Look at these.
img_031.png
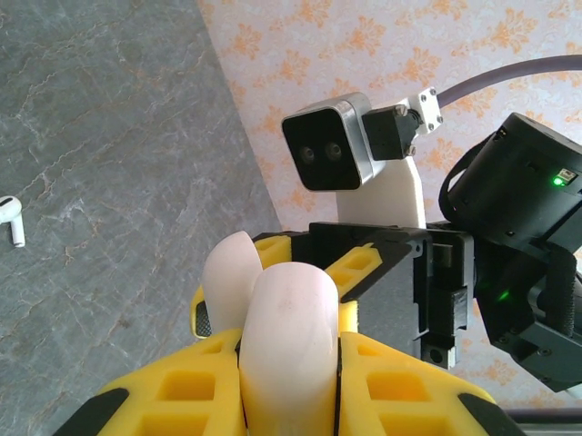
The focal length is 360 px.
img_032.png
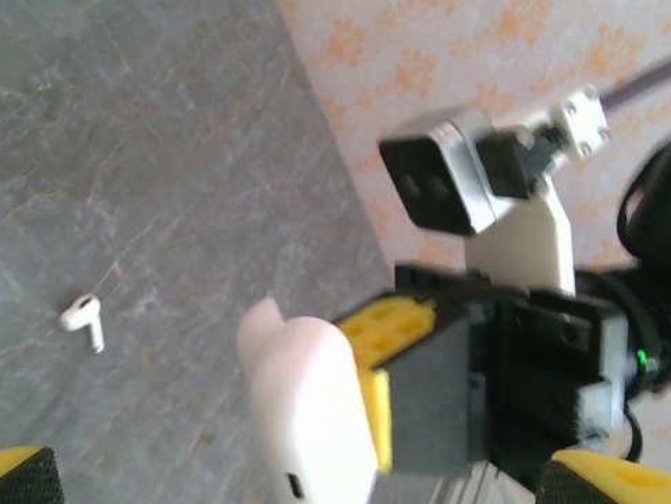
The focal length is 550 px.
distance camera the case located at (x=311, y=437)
~5.0 inches
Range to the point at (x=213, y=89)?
~18.8 inches
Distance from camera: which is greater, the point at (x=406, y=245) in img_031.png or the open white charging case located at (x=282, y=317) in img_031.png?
the point at (x=406, y=245) in img_031.png
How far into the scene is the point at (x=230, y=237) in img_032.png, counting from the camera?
~17.3 inches
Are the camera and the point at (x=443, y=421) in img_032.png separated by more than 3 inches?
yes
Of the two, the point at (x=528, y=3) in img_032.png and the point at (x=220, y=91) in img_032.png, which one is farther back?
the point at (x=528, y=3) in img_032.png
